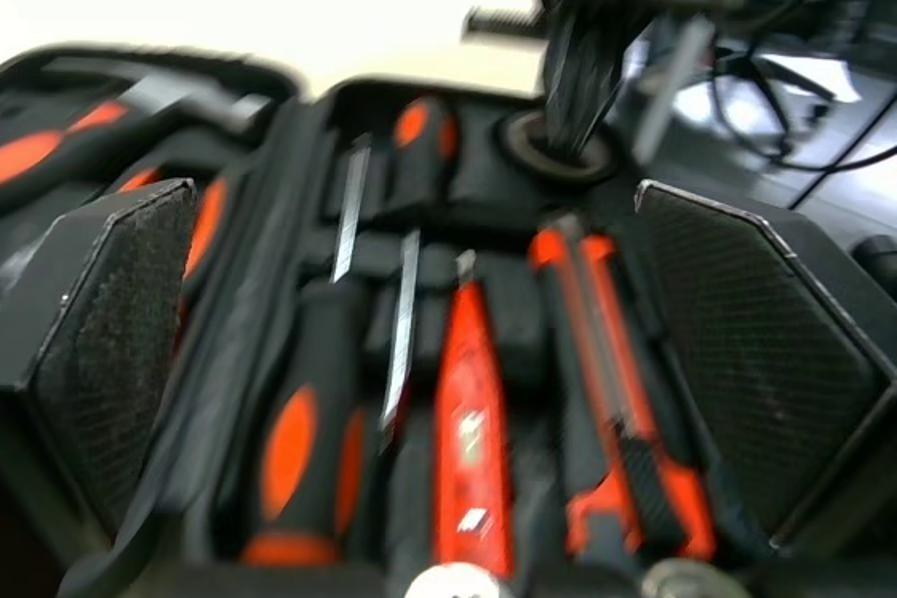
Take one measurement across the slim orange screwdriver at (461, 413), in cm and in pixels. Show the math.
Physical size ≈ 1.9 cm
Edges: (437, 414), (504, 413)
Apparent size = √((504 − 437)² + (414 − 413)²) = 67 px
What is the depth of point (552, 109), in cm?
26.5
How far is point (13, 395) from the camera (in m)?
0.053
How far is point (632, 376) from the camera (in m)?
0.174
